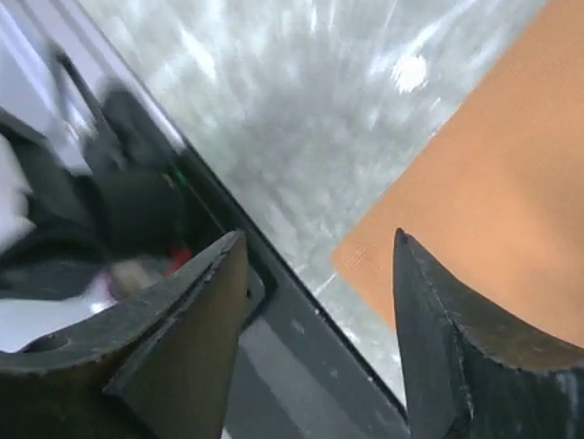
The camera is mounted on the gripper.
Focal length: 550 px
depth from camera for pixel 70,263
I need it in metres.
0.282m

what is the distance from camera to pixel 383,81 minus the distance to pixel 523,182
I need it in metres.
0.036m

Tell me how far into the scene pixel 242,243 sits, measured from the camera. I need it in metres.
0.146m

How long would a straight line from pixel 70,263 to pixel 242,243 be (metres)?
0.168m

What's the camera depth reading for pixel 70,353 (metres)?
0.074m

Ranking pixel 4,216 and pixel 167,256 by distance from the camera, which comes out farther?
pixel 167,256

